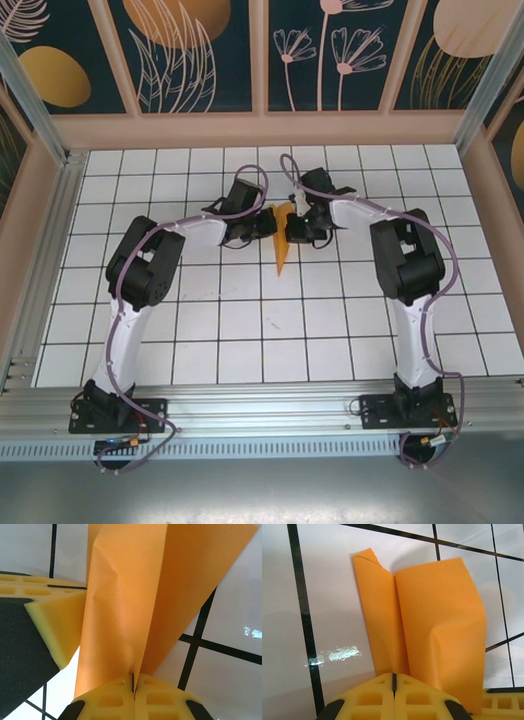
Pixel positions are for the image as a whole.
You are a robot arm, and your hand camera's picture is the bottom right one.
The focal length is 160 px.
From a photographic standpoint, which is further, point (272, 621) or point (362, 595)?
point (362, 595)

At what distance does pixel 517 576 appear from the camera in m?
0.213

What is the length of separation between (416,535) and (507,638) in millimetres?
157

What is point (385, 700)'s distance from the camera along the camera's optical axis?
0.209 ft

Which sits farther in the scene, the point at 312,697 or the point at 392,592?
the point at 392,592

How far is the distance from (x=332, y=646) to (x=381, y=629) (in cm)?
2.7

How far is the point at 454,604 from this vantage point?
0.084 meters

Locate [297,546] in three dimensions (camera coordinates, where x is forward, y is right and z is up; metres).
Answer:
(0.075, -0.044, 0.036)

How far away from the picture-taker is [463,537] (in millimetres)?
150

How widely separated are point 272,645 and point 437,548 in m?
0.127

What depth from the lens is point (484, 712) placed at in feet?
0.318

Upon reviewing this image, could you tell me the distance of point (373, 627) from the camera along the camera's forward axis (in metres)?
0.091

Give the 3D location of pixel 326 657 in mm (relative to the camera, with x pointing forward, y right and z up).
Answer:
(79, -32, -17)

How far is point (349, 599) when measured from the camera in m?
0.087

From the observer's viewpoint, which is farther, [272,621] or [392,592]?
[392,592]

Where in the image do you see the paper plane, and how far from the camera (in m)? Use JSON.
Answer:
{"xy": [442, 626], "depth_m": 0.082}

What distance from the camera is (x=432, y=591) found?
8.7cm

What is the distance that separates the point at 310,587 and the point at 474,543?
15.9 cm
